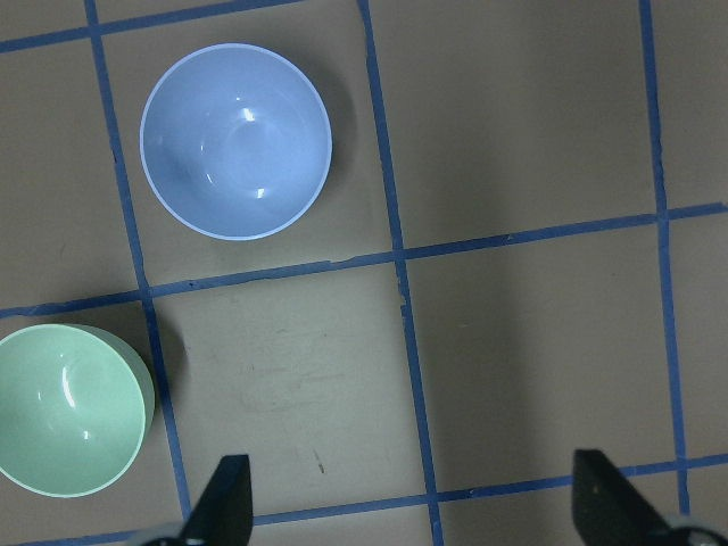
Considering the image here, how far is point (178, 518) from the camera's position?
521 millimetres

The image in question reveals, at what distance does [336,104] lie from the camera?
1.551 ft

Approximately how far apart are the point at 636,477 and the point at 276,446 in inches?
13.59

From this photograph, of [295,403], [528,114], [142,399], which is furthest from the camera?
[295,403]

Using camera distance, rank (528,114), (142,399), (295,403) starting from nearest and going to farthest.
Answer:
(142,399)
(528,114)
(295,403)

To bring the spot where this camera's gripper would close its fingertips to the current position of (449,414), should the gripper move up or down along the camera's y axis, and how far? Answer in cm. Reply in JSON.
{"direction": "down", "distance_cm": 7.5}

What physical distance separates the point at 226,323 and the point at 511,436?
0.290m

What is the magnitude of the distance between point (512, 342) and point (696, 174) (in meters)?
0.222

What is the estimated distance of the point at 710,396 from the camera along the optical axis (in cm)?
49.2

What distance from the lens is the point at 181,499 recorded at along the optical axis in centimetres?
51.9

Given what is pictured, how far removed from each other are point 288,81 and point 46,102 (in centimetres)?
23.8

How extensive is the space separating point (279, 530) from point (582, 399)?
0.320 m

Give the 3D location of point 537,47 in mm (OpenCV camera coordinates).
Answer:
(149, -200, 462)

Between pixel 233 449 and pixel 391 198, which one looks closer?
pixel 391 198

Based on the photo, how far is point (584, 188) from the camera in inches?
18.65

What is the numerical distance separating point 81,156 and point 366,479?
405 millimetres

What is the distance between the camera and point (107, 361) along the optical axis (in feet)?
1.631

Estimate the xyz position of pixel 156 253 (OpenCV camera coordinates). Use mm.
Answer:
(-197, -21, 493)

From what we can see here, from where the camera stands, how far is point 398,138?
0.475 m

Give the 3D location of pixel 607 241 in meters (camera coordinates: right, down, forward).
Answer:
(0.218, -0.030, 0.478)

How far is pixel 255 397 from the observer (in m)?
0.506

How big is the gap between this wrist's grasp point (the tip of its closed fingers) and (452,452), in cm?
36.9

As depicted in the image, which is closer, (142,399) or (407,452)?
(142,399)

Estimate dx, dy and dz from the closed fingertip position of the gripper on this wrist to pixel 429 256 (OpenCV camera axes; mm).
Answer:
(45, -75, 325)

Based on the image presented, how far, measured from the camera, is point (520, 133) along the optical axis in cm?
47.1

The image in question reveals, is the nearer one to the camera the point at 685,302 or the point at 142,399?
the point at 142,399

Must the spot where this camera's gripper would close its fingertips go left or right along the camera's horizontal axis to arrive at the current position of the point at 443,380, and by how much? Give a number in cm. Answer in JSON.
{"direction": "right", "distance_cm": 5.9}
